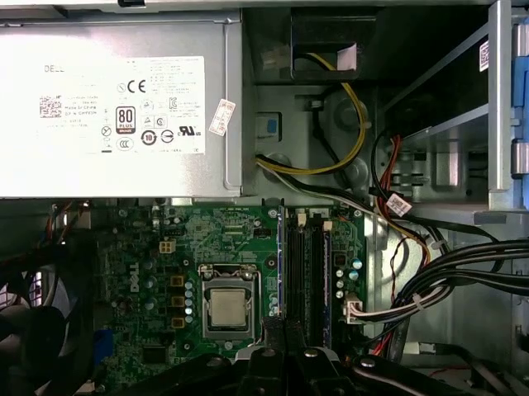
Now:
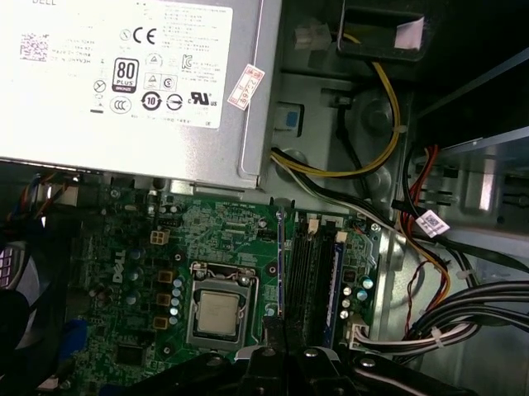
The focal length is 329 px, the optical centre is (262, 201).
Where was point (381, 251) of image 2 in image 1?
[366, 234]
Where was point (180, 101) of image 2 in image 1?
[172, 135]
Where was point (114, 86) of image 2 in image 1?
[118, 129]
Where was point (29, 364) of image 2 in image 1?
[70, 369]
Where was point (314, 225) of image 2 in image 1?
[303, 219]
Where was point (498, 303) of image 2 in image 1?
[465, 265]
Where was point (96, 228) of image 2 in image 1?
[110, 245]
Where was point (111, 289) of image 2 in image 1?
[130, 299]
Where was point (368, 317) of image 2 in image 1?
[362, 294]
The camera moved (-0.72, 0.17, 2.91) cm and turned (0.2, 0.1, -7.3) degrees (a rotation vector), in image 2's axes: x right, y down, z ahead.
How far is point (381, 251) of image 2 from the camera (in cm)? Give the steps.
Same point in image 1: (366, 234)
Lens distortion: small
Without the rotation = (366, 234) rotated by (-0.2, -0.1, 7.3) degrees = (360, 248)
Disparity in x = 360 − 381 = -21 px
Pixels from centre = 360 − 262 = 98 px
Depth = (focal length × move right − pixels from centre × move ahead) ÷ disparity = (329 × (-0.72) − 98 × 2.91) ÷ (-21) = (-236.88 − 285.18) ÷ (-21) = -522.06 ÷ (-21) = 24.9 cm
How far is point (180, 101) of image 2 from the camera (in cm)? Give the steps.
Same point in image 1: (172, 135)
Lens distortion: small
Without the rotation = (172, 135) rotated by (-0.2, -0.1, 7.3) degrees = (180, 125)
Disparity in y = 125 − 101 = 24 px
Pixels from centre = 125 − 201 = -76 px
Depth = (focal length × move down − pixels from centre × move ahead) ÷ disparity = (329 × 0.17 − (-76) × 2.91) ÷ 24 = (55.93 − (-221.16)) ÷ 24 = 277.09 ÷ 24 = 11.5 cm
